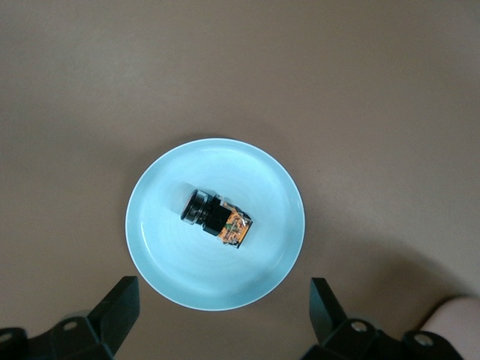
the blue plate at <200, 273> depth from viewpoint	32.5 centimeters.
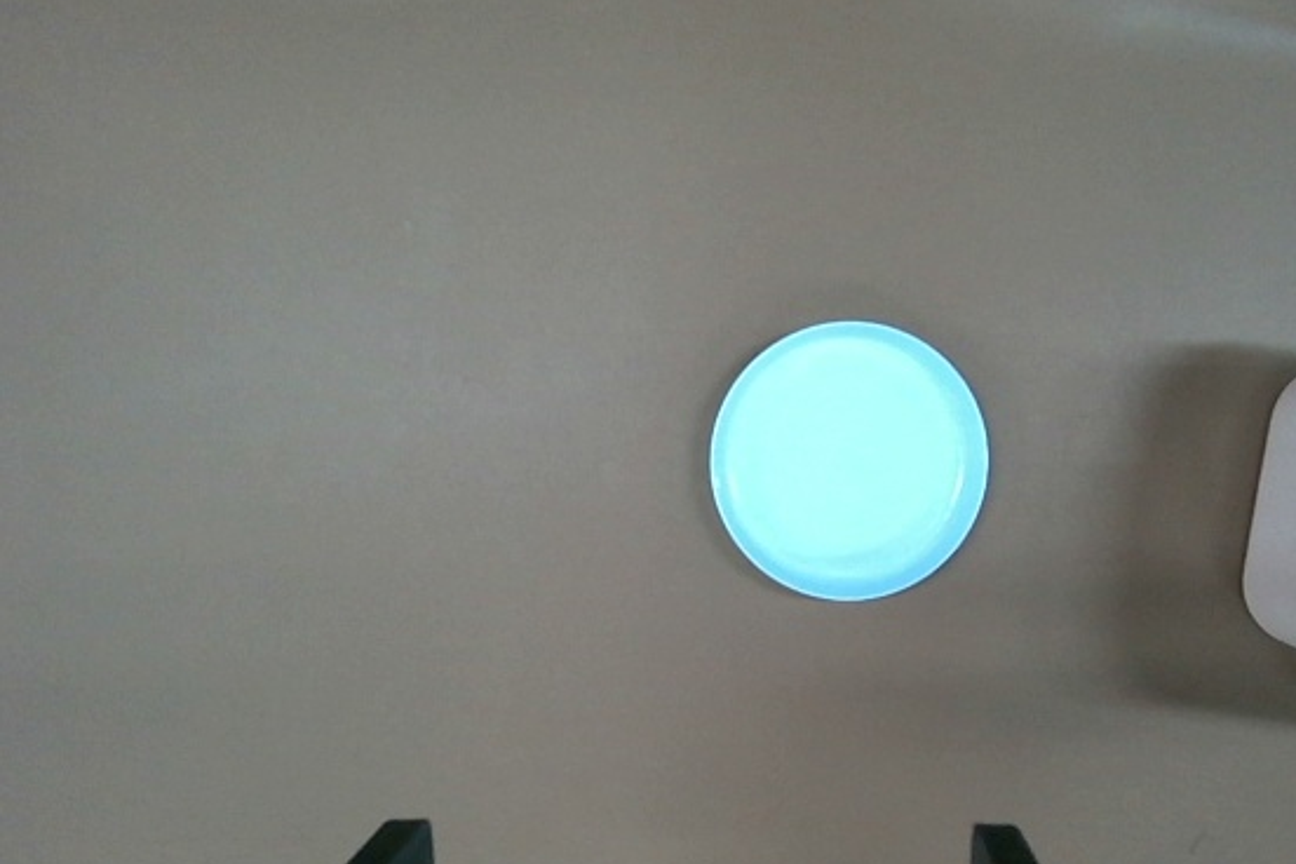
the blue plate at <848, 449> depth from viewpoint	62.0 centimeters.
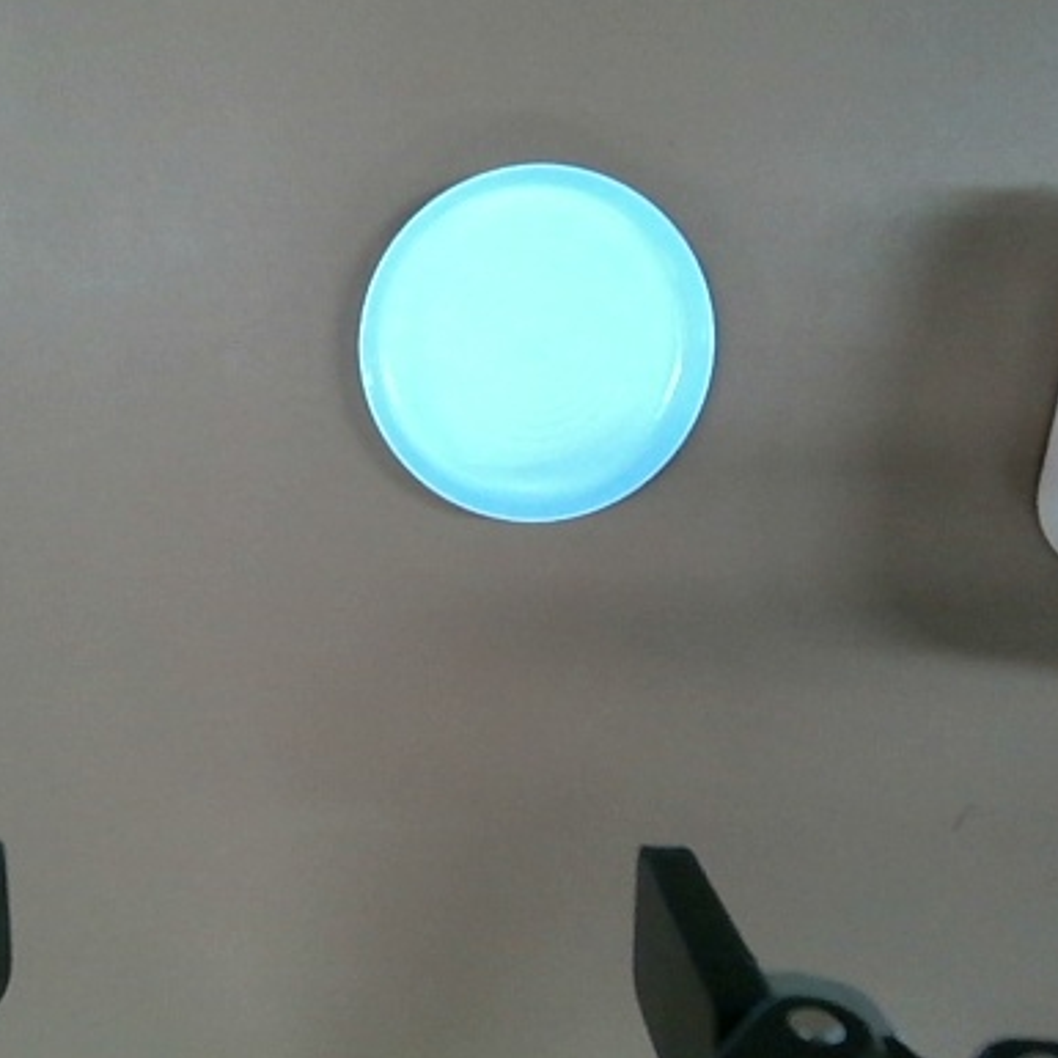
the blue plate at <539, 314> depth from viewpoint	56.7 centimeters.
